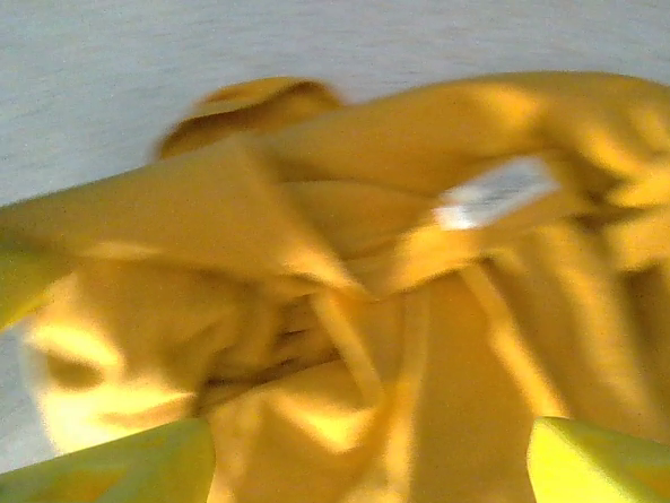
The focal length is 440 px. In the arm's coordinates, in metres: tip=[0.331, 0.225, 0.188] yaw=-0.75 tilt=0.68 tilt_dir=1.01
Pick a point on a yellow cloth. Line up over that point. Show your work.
Yellow cloth: pixel (267, 283)
Spot straight below the gripper: (405, 402)
Error right in the picture ≈ -0.060 m
Error up in the picture ≈ 0.053 m
Picture right, in the arm's axes = (cos(yaw), sin(yaw)) = (cos(-0.75), sin(-0.75)) = (0.732, -0.682)
Picture up, in the arm's axes = (-sin(yaw), cos(yaw)) = (0.682, 0.732)
Move = error right * picture right + error up * picture up = -0.060 * (0.732, -0.682) + 0.053 * (0.682, 0.732) = (-0.008, 0.080) m
Target = tip + move = (0.331, 0.225) + (-0.008, 0.080) = (0.323, 0.305) m
Distance to move = sqrt((-0.008)^2 + 0.080^2) = 0.080 m
Lined up already (within 0.02 m)? 0.080 >= 0.02, so no
